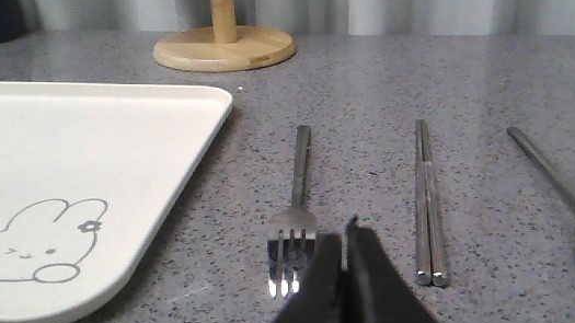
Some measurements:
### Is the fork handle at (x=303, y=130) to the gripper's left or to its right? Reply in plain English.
The lateral correction needed for the fork handle at (x=303, y=130) is to the left.

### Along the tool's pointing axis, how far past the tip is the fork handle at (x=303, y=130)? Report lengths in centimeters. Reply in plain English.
The remaining forward travel before the fingers are even with the fork handle at (x=303, y=130) is 27.2 centimeters.

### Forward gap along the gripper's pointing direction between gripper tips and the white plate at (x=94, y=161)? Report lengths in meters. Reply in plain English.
The fingertips would come level with the white plate at (x=94, y=161) after a forward move of 0.224 meters.

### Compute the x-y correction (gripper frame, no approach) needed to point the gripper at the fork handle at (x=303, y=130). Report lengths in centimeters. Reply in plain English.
The alignment correction needed for the fork handle at (x=303, y=130) in the tool frame is 3.0 centimeters to the left and 7.3 centimeters down.

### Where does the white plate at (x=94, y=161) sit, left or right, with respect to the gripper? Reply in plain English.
Relative to the gripper, the white plate at (x=94, y=161) is on the left.

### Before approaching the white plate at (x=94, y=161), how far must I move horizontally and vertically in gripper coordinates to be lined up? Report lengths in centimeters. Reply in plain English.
Aligning the claw with the white plate at (x=94, y=161) in the gripper's own frame takes 16.4 centimeters to the left and 7.6 centimeters down.

